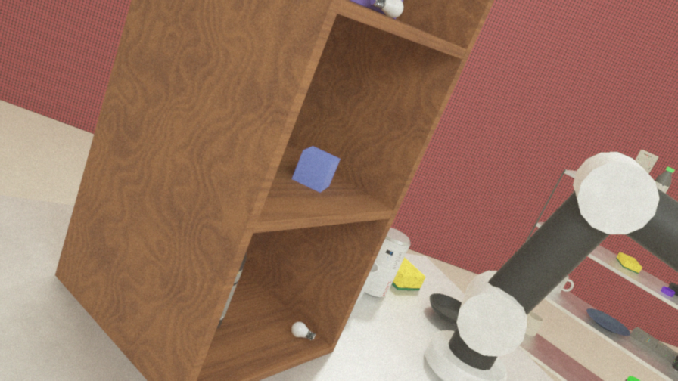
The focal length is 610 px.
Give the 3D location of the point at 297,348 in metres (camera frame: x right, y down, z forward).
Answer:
(-0.059, 0.226, 0.862)

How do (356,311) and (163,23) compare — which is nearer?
(163,23)

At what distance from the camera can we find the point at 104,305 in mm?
755

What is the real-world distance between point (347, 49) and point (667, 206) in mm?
494

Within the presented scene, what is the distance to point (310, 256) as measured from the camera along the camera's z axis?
36.23 inches

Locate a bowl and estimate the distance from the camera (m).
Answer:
(446,307), 1.210 m

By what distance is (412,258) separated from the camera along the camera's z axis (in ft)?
4.612

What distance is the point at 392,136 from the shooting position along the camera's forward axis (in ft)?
2.726

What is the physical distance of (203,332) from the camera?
64.7 centimetres

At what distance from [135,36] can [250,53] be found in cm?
19.1

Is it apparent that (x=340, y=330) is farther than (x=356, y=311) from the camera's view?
No

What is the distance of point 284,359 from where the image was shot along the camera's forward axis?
0.827 meters

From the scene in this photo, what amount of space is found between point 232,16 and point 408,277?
2.403ft

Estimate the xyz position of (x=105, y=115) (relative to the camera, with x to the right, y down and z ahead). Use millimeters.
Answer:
(-288, -93, 747)

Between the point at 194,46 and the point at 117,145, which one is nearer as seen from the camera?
the point at 194,46

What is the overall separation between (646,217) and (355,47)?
1.531 ft

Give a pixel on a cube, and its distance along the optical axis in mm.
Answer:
(315, 168), 776 mm

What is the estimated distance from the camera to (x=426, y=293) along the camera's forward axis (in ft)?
4.097

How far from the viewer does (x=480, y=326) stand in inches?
36.58

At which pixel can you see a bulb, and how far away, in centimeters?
(302,331), 88.0 centimeters
